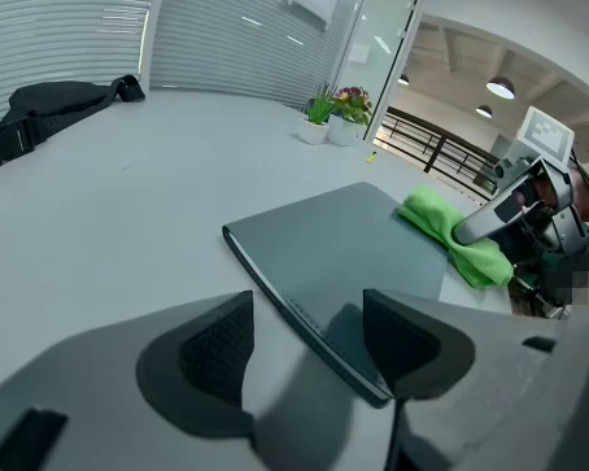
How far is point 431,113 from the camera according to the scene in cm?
354.8

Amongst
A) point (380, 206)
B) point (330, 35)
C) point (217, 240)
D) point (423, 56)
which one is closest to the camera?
point (217, 240)

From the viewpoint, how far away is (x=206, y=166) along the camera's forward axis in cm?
21.7

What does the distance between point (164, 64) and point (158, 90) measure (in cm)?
9.7

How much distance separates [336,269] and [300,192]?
120 millimetres

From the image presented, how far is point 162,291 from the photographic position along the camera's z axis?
10.6 cm

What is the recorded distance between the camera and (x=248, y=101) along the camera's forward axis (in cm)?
63.4

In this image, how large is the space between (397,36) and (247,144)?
7.406ft

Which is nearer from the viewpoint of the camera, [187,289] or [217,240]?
[187,289]

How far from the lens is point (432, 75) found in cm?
296.9

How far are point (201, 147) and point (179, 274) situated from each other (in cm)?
21.4

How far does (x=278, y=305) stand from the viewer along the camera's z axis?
0.115m

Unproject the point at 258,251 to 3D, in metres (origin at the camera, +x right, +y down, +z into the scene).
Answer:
(-0.024, 0.011, 0.132)

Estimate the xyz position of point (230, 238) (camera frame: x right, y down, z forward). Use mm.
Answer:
(-45, 3, 135)

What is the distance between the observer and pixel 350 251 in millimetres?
154

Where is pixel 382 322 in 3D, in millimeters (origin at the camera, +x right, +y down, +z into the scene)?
(36, 38, 77)

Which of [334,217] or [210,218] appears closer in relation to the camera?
[210,218]

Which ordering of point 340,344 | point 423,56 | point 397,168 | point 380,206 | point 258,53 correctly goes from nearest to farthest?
point 340,344 → point 380,206 → point 397,168 → point 258,53 → point 423,56

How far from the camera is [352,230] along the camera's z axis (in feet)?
0.570

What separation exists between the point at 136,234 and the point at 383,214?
23.4 cm

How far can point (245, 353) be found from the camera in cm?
10.4

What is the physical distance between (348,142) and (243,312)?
0.483 metres

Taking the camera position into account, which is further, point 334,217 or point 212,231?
point 334,217
